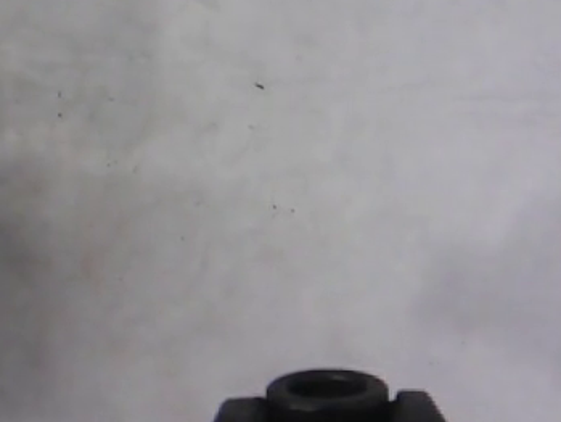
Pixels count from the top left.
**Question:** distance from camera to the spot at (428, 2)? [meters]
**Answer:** It's roughly 0.239 m from the lens.

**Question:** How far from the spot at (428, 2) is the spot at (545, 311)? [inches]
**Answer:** Roughly 3.9 in.

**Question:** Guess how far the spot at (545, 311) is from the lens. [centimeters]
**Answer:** Estimated at 22.0 cm.

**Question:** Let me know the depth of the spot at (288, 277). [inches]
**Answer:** 9.4 in from the camera.

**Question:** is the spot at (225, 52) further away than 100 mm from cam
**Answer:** yes

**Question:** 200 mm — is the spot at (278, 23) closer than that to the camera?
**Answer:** no

